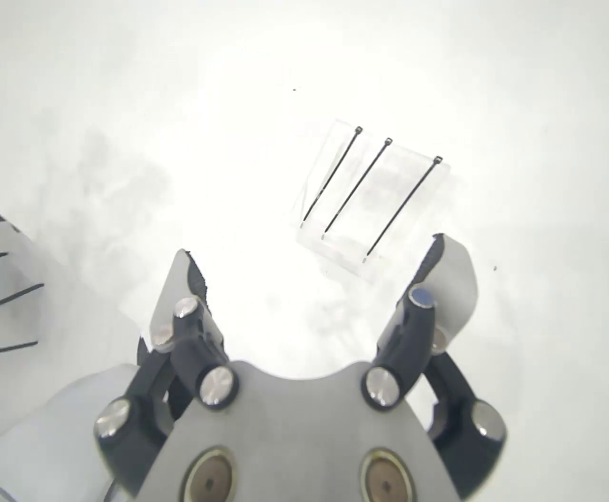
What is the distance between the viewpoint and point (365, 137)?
0.654 ft

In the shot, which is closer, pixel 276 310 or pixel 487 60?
pixel 487 60

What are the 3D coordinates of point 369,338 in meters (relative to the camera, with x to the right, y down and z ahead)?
(0.065, 0.102, 0.225)

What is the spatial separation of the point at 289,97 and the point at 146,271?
0.292 m

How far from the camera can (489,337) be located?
193 millimetres

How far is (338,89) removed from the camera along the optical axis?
0.199 m

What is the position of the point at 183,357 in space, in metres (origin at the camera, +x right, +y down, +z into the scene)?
(-0.039, 0.036, 0.065)

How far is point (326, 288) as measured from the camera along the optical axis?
0.761ft

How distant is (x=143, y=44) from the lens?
252mm

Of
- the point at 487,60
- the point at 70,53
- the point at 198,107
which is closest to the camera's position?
the point at 487,60

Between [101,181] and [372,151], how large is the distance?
14.54 inches

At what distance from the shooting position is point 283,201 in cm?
23.1

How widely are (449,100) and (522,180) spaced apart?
88mm

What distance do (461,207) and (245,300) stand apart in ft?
0.801

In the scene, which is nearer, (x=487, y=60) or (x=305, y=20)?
(x=487, y=60)

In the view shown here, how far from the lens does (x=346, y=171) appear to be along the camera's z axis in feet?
0.685

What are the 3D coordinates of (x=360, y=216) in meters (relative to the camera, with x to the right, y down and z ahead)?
(0.052, -0.024, 0.211)

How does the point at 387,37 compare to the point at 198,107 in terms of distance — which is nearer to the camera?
the point at 387,37

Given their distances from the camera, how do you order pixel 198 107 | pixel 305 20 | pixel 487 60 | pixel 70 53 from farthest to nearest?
pixel 70 53 → pixel 198 107 → pixel 305 20 → pixel 487 60

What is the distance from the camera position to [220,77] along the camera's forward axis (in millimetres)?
230

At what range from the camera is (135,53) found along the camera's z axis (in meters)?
0.257

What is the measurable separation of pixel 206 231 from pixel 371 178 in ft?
0.662

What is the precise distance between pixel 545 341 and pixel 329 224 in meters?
0.208
